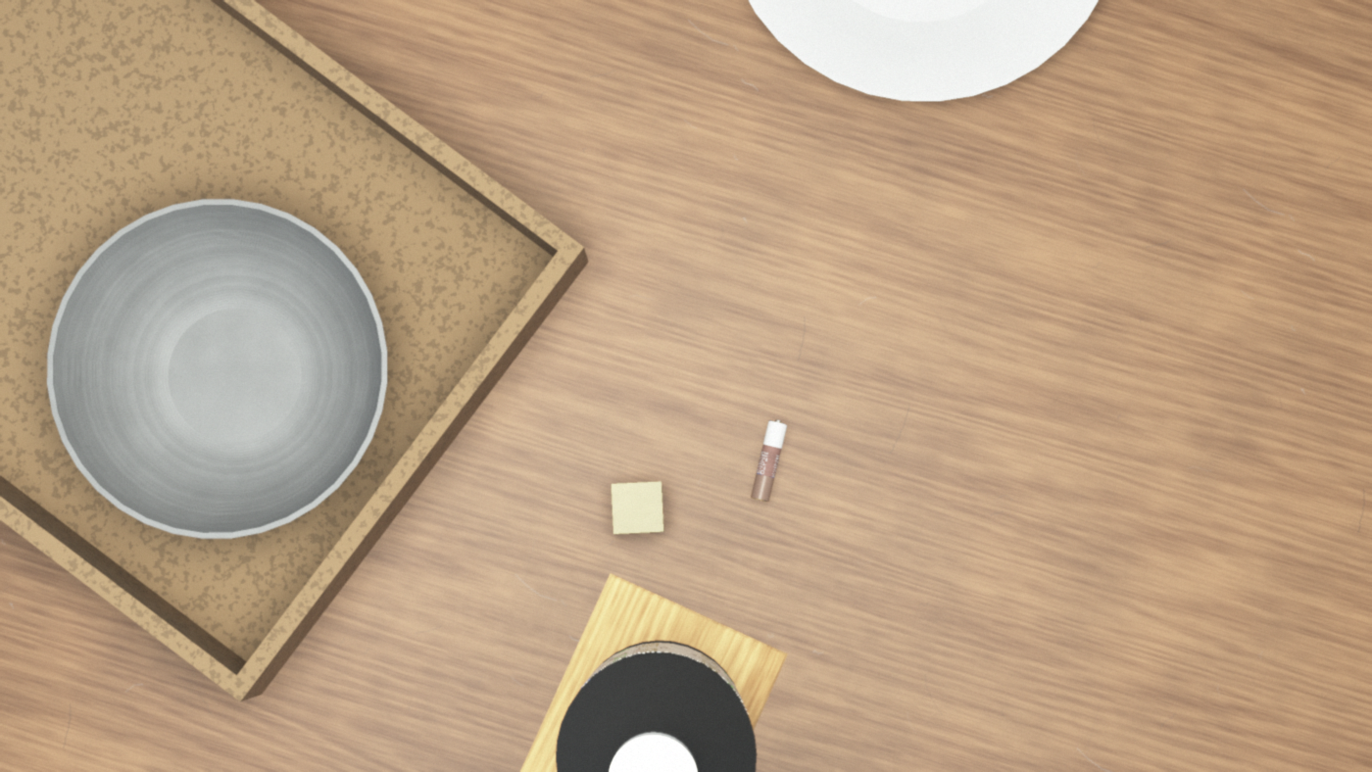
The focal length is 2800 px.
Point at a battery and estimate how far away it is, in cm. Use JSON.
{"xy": [768, 460], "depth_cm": 154.5}
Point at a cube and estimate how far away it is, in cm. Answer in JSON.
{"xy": [637, 507], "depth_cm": 152.6}
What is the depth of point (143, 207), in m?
1.560
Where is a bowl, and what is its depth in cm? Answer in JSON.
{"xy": [217, 368], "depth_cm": 155.1}
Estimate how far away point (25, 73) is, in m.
1.565
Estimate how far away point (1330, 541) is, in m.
1.553
